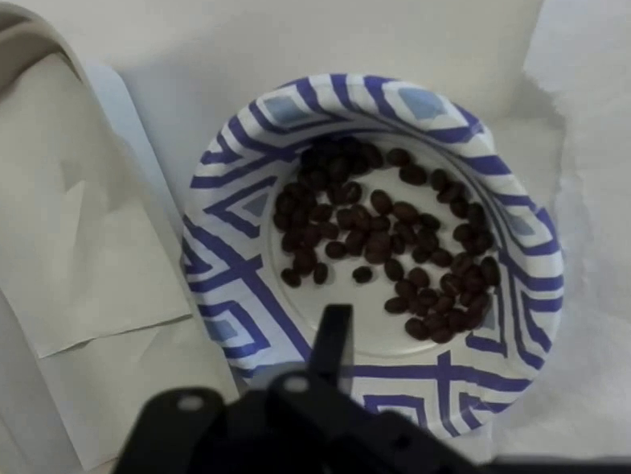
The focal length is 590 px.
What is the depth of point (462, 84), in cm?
21.9
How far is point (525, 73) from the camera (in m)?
0.212
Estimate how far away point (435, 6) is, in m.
0.212
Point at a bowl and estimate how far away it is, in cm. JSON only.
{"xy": [449, 383], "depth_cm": 24.8}
